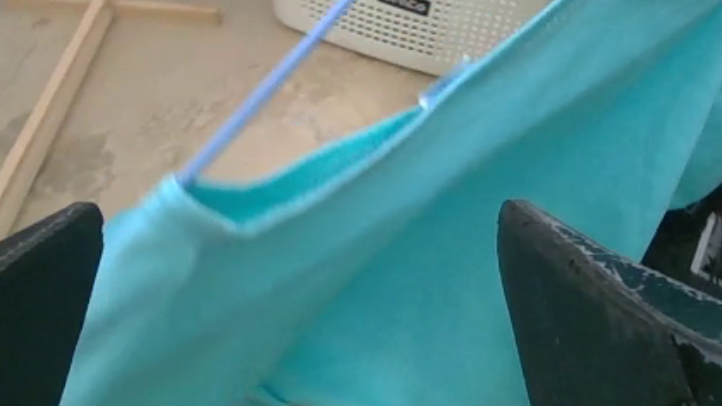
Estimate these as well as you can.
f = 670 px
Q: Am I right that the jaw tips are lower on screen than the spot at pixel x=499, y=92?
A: yes
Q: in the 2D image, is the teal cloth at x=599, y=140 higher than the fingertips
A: yes
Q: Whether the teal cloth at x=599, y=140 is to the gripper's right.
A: yes
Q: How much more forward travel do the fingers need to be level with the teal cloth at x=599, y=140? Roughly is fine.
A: ~13 cm
